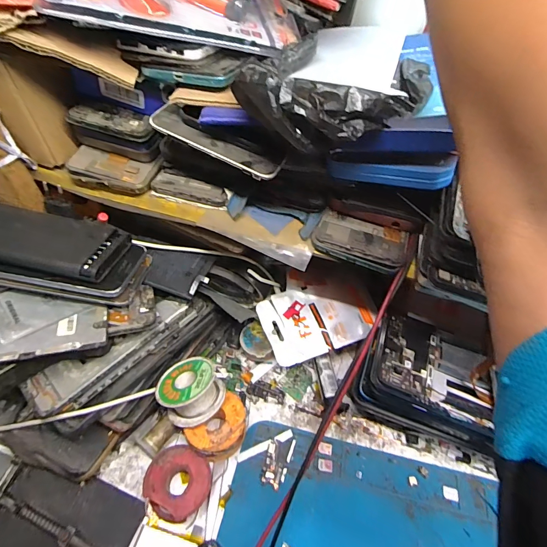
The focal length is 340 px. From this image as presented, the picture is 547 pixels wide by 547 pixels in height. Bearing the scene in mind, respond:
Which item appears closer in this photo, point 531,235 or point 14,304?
point 531,235

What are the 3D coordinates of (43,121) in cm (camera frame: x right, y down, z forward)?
(-19.5, -12.8, 28.9)

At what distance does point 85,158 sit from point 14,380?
0.201 m

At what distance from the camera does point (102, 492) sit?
291 millimetres

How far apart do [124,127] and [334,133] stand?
188 millimetres

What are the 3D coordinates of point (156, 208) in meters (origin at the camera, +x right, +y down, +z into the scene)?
(-0.106, -0.058, 0.310)

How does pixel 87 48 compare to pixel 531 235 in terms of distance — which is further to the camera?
pixel 87 48

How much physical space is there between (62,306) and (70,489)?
153 mm

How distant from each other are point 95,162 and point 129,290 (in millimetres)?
118

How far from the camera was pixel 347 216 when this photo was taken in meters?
0.295

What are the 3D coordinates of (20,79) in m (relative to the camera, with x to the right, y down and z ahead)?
(-0.194, -0.148, 0.262)

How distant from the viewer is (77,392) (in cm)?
27.8

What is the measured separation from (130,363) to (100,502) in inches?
4.50

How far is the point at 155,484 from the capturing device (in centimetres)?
27.5

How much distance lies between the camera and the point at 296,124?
20.8 cm

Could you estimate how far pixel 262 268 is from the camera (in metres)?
0.365

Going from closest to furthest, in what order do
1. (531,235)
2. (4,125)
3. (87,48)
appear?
(531,235), (87,48), (4,125)

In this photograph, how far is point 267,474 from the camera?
30.1 cm

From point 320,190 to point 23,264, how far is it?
256 millimetres

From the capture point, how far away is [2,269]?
0.948 ft

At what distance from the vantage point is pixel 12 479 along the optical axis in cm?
28.9

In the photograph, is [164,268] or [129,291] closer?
[129,291]

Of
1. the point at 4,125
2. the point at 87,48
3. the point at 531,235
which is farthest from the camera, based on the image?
the point at 4,125
